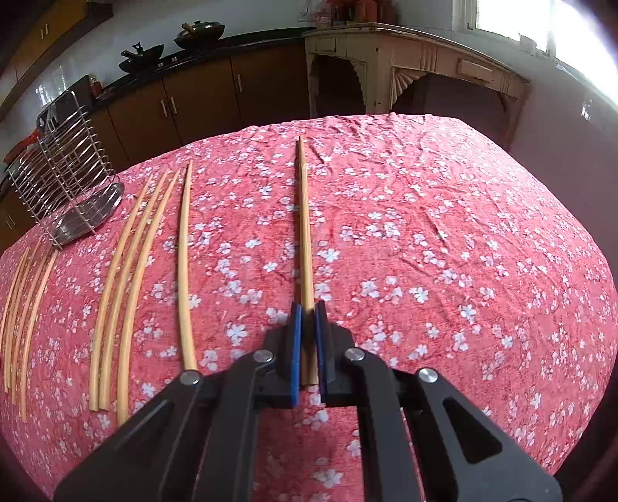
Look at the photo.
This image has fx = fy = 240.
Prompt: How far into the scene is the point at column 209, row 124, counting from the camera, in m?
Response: around 1.134 m

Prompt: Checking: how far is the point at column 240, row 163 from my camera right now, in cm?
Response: around 24.5 cm

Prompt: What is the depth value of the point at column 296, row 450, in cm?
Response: around 8.4 cm

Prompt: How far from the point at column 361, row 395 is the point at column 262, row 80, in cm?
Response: around 140.2 cm

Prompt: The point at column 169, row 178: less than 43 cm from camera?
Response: yes

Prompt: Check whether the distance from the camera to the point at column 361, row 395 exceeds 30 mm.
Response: yes

